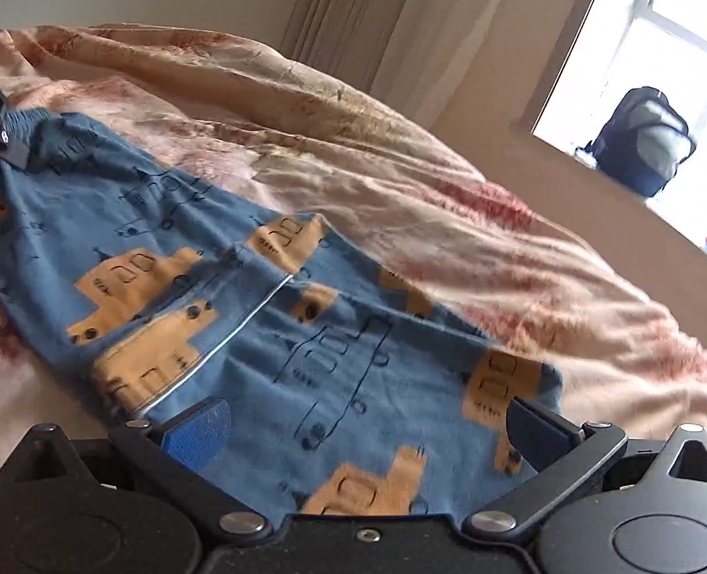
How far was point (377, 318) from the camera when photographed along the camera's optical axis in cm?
24.6

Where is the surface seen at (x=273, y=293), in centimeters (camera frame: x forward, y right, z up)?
(22.9, -4.3, -0.3)

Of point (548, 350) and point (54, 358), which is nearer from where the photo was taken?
point (54, 358)

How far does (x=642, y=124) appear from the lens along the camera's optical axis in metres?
1.241

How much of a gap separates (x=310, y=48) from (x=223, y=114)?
1.725 meters

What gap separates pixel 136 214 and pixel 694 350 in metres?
0.531

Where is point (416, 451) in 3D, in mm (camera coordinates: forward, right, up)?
(189, 29, -77)

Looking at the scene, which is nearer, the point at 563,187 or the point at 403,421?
the point at 403,421

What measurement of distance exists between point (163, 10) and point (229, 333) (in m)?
1.931

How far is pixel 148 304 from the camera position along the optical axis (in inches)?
8.05

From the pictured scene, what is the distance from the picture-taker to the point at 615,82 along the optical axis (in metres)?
1.739

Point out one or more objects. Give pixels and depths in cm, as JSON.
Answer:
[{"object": "dark backpack", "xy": [644, 142], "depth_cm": 125.7}]

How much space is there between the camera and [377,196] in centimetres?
36.6

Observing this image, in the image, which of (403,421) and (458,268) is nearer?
(403,421)

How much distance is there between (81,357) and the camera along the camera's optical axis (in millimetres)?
165

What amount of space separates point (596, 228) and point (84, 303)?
1.603 metres

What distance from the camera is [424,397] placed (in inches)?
8.52

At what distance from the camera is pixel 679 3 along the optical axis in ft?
4.518
